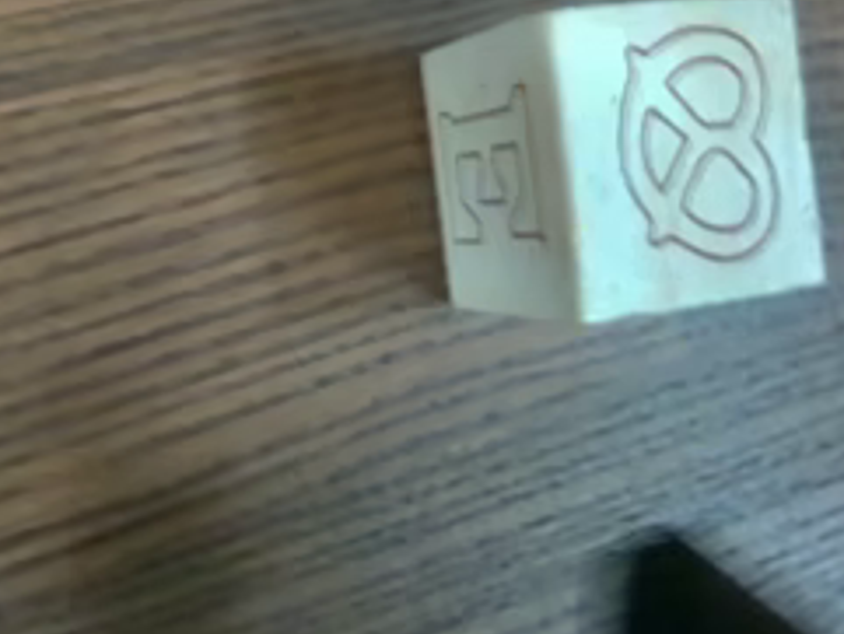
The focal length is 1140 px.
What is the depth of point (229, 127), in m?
0.13
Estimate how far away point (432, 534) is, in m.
0.14
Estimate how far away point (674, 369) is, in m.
0.15
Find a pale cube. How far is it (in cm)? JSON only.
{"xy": [618, 113], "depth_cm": 11.0}
